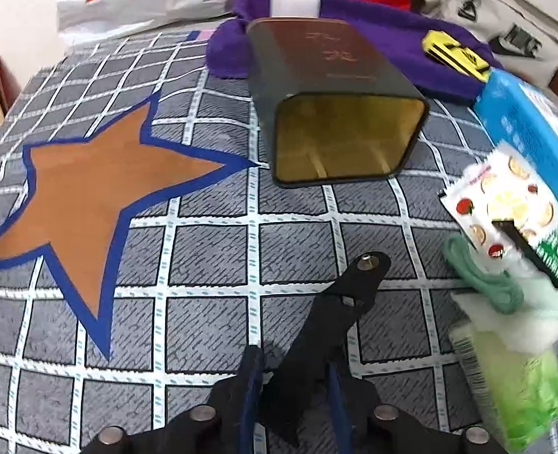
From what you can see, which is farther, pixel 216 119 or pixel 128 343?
pixel 216 119

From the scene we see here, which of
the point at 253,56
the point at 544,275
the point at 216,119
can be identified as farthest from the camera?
the point at 216,119

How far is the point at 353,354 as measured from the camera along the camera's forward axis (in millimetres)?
119

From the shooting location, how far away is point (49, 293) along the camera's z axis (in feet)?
0.414

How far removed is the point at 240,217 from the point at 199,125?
0.079m

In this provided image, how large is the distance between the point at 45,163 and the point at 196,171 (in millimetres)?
129

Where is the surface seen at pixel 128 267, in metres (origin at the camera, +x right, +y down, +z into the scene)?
(-0.074, 0.017, 0.137)

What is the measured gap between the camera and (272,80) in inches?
5.23

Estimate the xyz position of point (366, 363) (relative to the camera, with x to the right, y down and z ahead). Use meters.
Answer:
(0.038, 0.057, 0.118)

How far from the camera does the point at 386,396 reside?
110mm

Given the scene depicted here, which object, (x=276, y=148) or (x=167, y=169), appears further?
(x=167, y=169)

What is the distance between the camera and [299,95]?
0.122 meters

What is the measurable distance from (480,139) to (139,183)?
0.271 m

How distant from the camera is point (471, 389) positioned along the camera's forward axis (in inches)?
4.37

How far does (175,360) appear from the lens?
0.376 feet

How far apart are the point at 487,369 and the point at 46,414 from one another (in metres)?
0.203

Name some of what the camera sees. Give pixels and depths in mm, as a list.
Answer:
- dark tin [338, 111]: 132 mm
- green tissue pack [517, 385]: 90 mm
- pale green glove [491, 280]: 107 mm
- black watch strap [332, 324]: 112 mm

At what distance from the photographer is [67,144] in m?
0.188
